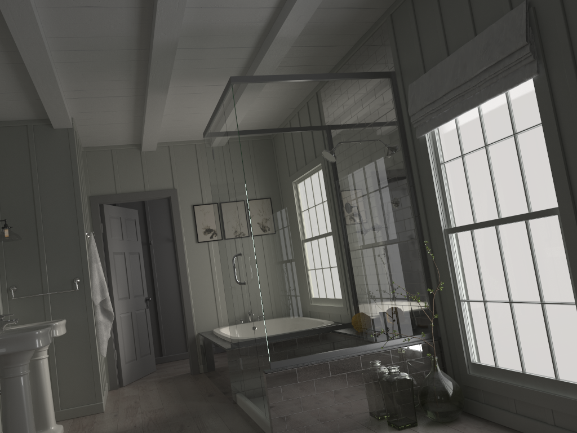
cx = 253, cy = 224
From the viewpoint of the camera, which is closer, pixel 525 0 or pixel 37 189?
pixel 525 0

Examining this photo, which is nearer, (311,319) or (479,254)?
(479,254)

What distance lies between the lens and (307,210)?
3.30m

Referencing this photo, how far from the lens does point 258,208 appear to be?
3221 millimetres

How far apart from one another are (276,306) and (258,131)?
115cm

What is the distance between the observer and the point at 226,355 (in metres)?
4.27

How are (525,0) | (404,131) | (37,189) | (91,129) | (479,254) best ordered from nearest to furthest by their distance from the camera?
(525,0), (479,254), (404,131), (37,189), (91,129)

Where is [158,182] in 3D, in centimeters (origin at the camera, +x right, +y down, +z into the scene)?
(-115, -50, 597)

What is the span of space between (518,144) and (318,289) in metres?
1.43

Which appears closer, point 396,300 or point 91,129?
point 396,300

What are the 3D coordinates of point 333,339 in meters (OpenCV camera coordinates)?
(0.52, 0.75, 3.23)

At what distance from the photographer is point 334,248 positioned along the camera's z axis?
3315 mm

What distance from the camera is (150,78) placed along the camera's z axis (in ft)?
12.8

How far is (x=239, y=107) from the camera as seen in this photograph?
3.28 metres

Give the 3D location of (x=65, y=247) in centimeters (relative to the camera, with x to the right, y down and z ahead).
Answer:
(-176, 22, 465)

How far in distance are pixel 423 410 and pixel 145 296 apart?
4158 mm

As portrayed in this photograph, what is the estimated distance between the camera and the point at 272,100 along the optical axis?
3.34m

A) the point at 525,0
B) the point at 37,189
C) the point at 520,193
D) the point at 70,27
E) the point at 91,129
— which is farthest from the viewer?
the point at 91,129

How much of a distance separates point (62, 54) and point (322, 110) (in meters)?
1.88

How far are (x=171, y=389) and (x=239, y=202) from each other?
103 inches

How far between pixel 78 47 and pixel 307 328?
8.14ft

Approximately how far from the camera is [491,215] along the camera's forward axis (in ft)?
9.38

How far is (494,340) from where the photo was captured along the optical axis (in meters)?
2.90
